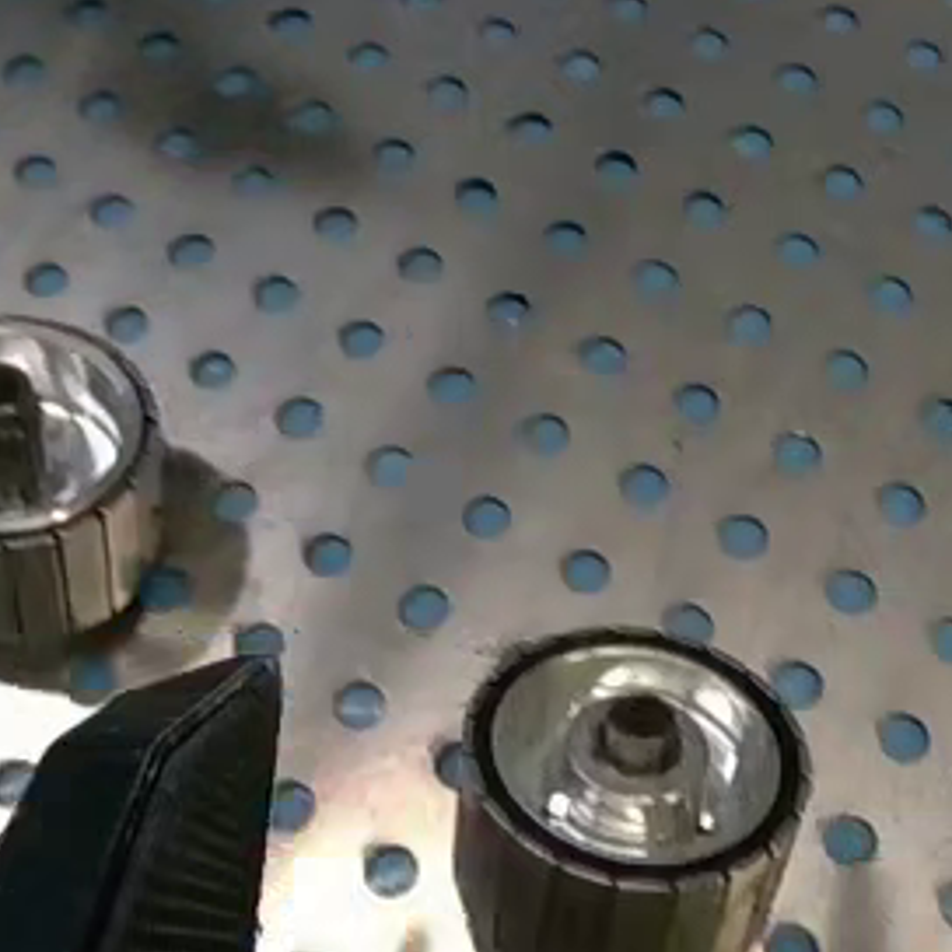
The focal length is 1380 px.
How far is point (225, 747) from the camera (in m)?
0.09
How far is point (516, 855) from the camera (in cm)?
14.2
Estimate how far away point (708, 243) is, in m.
0.20
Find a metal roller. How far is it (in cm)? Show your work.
Position in the image: (638, 768)
Opposite edges: (468, 777), (777, 880)
Apparent size = √((777 − 468)² + (880 − 777)²) = 326 px
Actual size ≈ 3.3 cm
Depth = focal length × actual size ÷ apparent size = 1380 × 3.3 ÷ 326 = 14.0 cm
